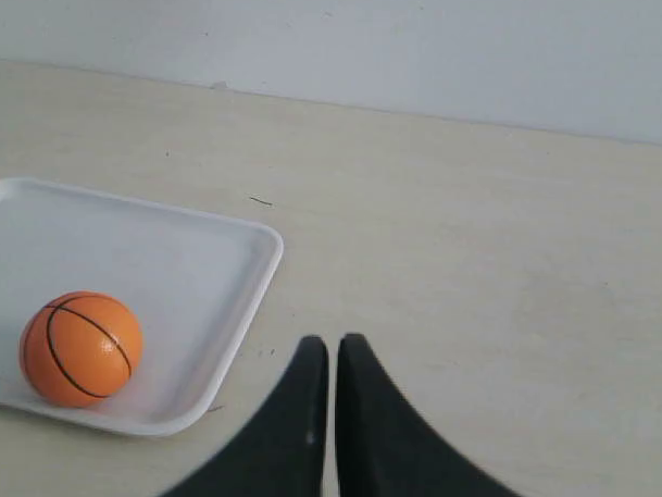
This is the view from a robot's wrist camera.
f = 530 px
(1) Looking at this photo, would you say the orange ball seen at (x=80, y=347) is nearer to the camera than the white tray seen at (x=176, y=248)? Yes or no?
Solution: Yes.
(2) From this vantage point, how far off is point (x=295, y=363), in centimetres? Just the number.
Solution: 10.1
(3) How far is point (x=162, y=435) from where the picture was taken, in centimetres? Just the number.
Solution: 28.8
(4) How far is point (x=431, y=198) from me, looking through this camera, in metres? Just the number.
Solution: 0.503
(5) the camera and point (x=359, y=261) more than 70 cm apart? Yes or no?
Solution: No.
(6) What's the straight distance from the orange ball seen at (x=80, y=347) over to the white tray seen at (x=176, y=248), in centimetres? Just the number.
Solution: 15.1
